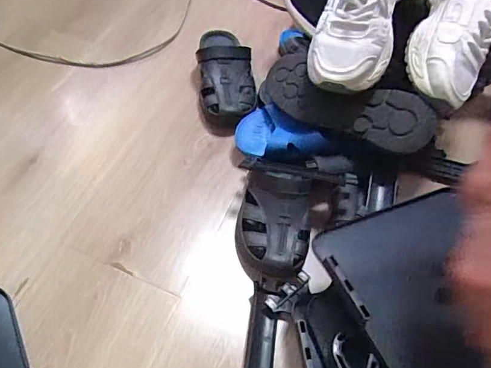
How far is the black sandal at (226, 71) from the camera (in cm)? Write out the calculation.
Endpoints: (221, 30), (228, 124)
True span ≈ 16.9 cm
Span in the image = √((228 - 221)² + (124 - 30)²) = 94 px
Focal length ≈ 430 px
Depth = focal length × true span / span in the image = 430 × 16.9 / 94 = 77.3 cm
